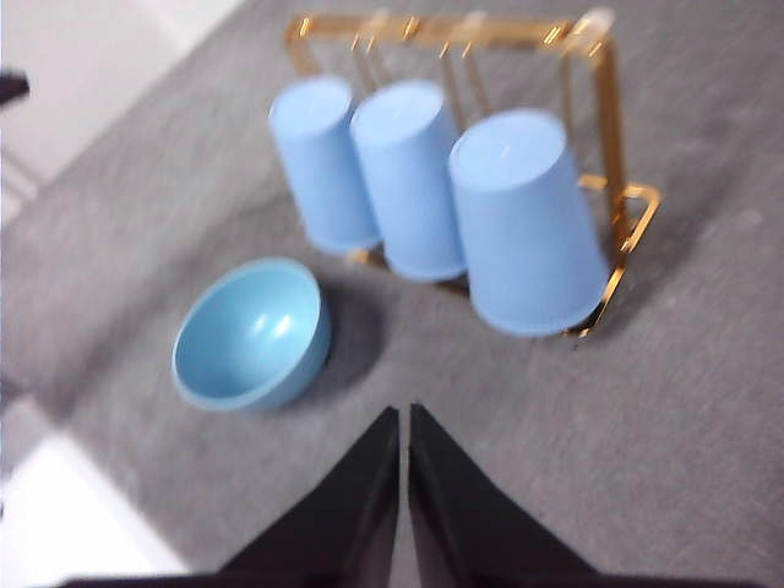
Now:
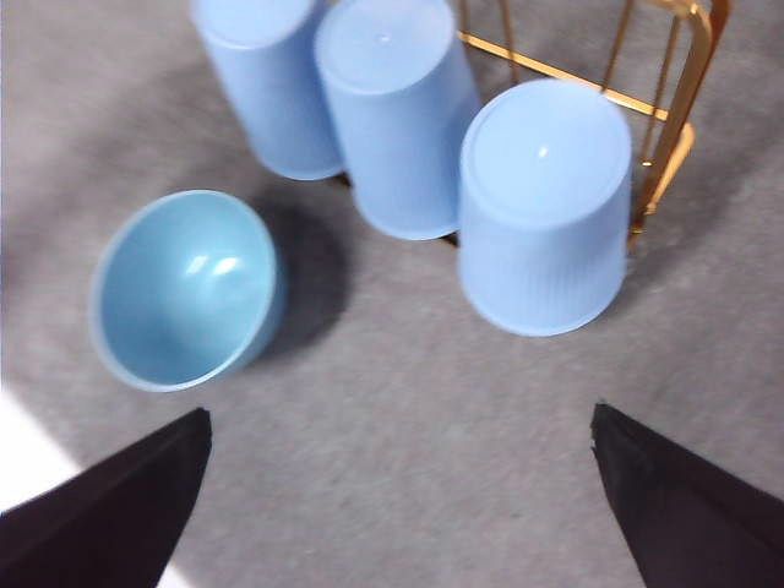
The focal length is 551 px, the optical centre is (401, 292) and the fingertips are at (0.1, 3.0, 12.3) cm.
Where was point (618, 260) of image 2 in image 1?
[594, 256]
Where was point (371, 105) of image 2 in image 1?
[389, 153]
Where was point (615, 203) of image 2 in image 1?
[561, 169]
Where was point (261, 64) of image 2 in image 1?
[315, 144]
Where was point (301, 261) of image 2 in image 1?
[344, 324]
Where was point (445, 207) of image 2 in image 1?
[454, 244]
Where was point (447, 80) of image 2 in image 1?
[441, 132]
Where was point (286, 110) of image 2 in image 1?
[334, 188]
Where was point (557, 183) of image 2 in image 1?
[517, 161]
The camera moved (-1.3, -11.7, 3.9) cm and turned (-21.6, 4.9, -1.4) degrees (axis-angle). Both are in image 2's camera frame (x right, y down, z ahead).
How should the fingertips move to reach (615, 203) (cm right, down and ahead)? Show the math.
In image 1: (561, 169)
Lens distortion: small
Without the rotation = (561, 169) rotated by (21.6, -4.9, 1.4) degrees = (540, -71)
Parallax in y = -71 - 203 = -274 px
Pixels from centre = -71 - 292 = -363 px
Depth = (focal length × move down - pixels from centre × move ahead) / parallax = (551 × (-11.7) - (-363) × 3.9) / (-274) = (-6446.7 - (-1415.7)) / (-274) = -5031 / (-274) = 18.4 cm
Right of the camera = (x - centre x) × depth / focal length = (615 - 401) × 18.4 / 551 = 7.1 cm
Down from the camera = (y - centre y) × depth / focal length = (203 - 292) × 18.4 / 551 = -3.0 cm
Offset = (right, down, depth) - fingertips = (7.1, -3.0, 18.4) - (0.1, 3.0, 12.3) = (7.0, -6.0, 6.1) cm
Between the fingers? no
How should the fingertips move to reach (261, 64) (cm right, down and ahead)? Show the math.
In image 1: (315, 144)
Lens distortion: small
Without the rotation = (315, 144) rotated by (21.6, -4.9, 1.4) degrees = (250, -127)
Parallax in y = -127 - 64 = -191 px
Pixels from centre = -127 - 292 = -419 px
Depth = (focal length × move down - pixels from centre × move ahead) / parallax = (551 × (-11.7) - (-419) × 3.9) / (-191) = (-6446.7 - (-1634.1)) / (-191) = -4812.6 / (-191) = 25.2 cm
Right of the camera = (x - centre x) × depth / focal length = (261 - 401) × 25.2 / 551 = -6.4 cm
Down from the camera = (y - centre y) × depth / focal length = (64 - 292) × 25.2 / 551 = -10.4 cm
Offset = (right, down, depth) - fingertips = (-6.4, -10.4, 25.2) - (0.1, 3.0, 12.3) = (-6.5, -13.4, 12.9) cm
Between the fingers? no
